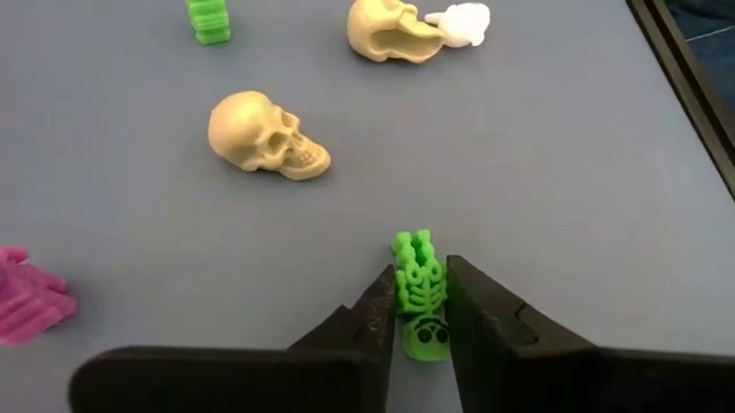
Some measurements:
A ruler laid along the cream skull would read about 3.4 centimetres.
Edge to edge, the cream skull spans 2.1 centimetres.
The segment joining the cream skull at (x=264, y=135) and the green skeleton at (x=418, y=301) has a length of 6.0 centimetres.
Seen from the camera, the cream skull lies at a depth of 10.0 centimetres.
